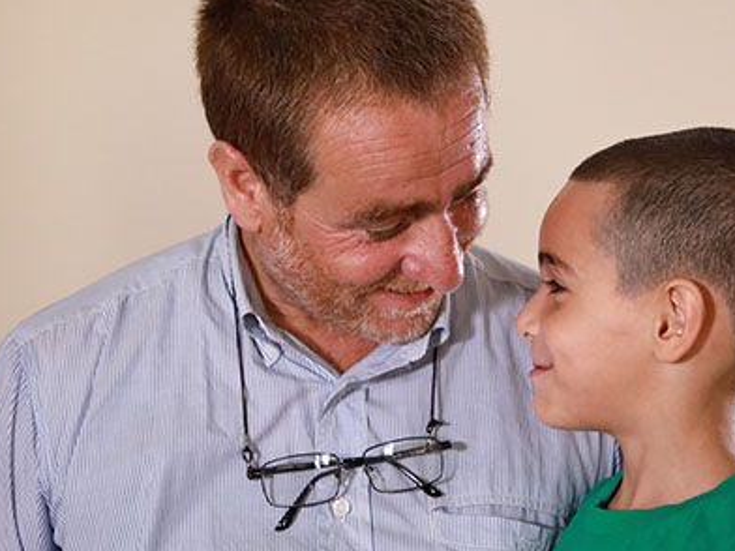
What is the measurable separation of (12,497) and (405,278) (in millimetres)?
468

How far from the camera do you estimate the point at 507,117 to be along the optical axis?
2.71 meters

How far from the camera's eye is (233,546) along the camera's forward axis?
1.44 metres

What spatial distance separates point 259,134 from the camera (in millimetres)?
1485

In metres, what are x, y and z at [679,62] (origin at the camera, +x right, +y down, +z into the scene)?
(0.62, -0.42, 2.78)

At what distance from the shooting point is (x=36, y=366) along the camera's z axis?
1.49m

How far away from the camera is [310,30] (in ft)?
4.71

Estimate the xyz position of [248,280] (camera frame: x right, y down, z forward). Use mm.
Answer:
(-131, 5, 1563)

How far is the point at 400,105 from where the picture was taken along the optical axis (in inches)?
54.8

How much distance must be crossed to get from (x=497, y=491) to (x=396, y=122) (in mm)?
418

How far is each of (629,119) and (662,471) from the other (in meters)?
1.42

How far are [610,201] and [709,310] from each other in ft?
0.50

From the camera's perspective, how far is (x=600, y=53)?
9.00 feet

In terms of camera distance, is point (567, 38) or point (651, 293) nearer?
point (651, 293)

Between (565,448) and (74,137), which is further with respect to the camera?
(74,137)

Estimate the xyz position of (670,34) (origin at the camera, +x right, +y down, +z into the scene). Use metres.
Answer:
(0.60, -0.48, 2.77)

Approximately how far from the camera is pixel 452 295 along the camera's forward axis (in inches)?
63.6

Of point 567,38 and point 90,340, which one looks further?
point 567,38

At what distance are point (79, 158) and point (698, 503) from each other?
1.49 metres

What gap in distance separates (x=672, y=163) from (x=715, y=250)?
0.33 ft

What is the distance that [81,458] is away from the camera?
148 centimetres
